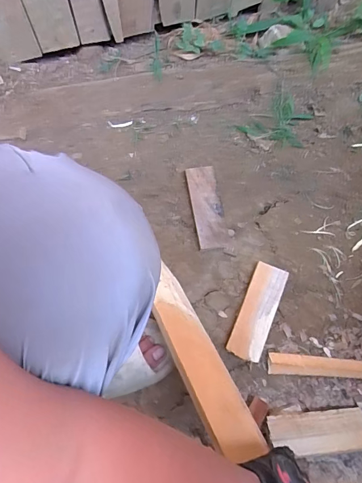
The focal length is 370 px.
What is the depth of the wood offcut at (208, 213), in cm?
73.5
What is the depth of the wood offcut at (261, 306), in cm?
67.0
